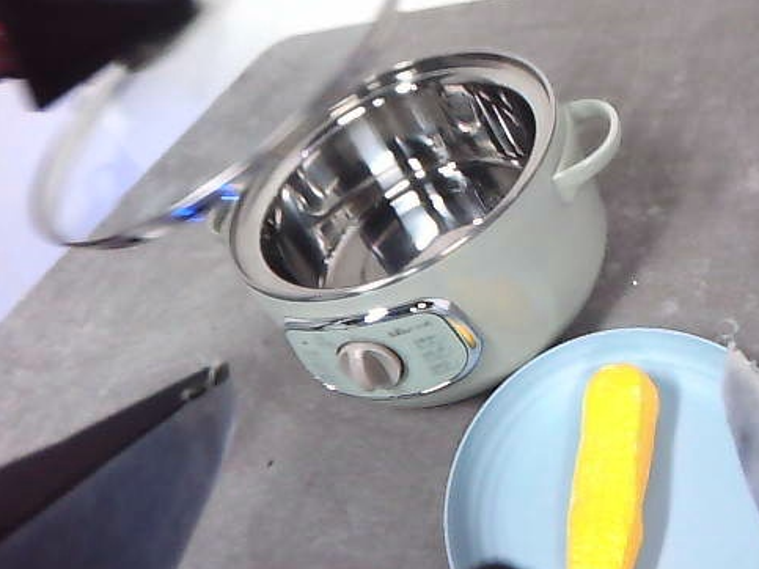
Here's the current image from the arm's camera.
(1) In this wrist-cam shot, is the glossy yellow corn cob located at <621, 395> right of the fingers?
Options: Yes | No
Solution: Yes
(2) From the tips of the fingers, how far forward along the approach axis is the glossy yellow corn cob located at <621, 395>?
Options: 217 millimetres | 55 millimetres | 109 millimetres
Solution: 217 millimetres
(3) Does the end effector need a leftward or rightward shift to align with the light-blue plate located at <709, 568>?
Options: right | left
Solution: right
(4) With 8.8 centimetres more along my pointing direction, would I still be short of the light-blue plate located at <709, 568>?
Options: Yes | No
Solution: Yes
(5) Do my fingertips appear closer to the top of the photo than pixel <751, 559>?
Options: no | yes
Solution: yes
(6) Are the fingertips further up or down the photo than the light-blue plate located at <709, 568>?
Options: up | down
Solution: up
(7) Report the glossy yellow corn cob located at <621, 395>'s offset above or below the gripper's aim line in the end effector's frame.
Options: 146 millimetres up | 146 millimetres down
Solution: 146 millimetres down
